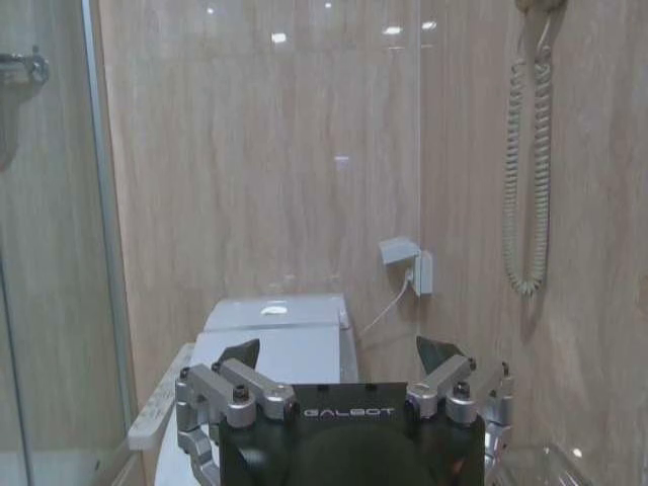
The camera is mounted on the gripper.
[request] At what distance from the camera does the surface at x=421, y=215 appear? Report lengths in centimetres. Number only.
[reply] 110.2
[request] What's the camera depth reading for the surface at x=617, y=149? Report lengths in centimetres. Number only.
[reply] 35.4
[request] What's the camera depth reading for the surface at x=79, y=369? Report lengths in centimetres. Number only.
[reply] 103.0
